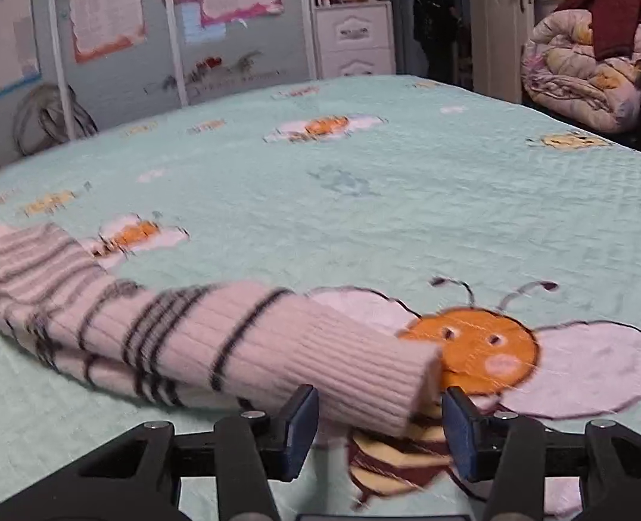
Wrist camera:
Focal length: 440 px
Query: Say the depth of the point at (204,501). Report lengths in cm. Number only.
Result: 13.5
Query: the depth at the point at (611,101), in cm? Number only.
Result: 89.8
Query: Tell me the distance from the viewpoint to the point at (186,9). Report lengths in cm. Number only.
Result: 191.8
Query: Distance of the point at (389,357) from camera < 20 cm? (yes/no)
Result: Yes.
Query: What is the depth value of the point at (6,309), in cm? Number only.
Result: 25.6
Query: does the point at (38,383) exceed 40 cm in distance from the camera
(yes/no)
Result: No.
